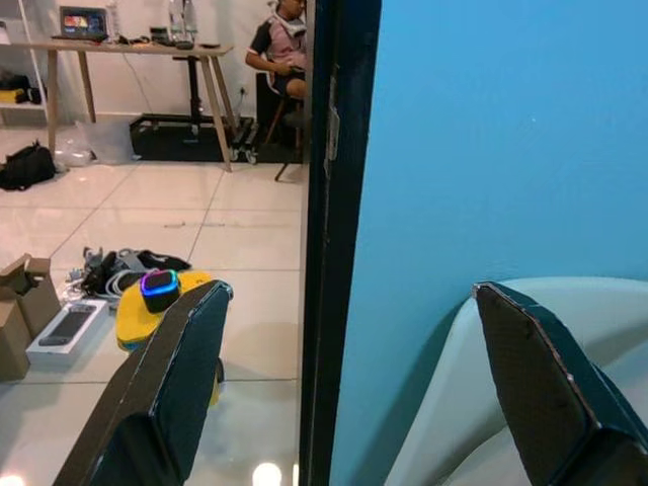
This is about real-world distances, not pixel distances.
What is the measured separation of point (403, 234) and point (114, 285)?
129.0cm

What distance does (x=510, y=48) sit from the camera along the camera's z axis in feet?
0.890

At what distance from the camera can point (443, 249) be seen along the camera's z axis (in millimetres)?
341

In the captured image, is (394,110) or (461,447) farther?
(461,447)

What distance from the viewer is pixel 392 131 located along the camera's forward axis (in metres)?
0.293

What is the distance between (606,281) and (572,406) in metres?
0.350

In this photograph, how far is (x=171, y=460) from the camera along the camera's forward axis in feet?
0.239

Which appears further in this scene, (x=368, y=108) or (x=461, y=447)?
(x=461, y=447)

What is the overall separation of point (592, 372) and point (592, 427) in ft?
0.038

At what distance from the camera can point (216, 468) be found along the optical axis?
903mm

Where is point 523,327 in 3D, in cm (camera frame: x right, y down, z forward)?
(4.1, 1.8, 8.5)

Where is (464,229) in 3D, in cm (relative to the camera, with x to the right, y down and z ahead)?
(11.0, -1.0, 33.3)

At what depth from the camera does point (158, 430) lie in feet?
0.224

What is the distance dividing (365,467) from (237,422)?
2.025 feet

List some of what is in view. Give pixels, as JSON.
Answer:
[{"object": "person", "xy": [285, 52]}]

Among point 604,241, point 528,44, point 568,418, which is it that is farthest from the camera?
point 604,241

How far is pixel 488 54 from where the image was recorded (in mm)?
272

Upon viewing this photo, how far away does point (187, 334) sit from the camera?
8.2 centimetres
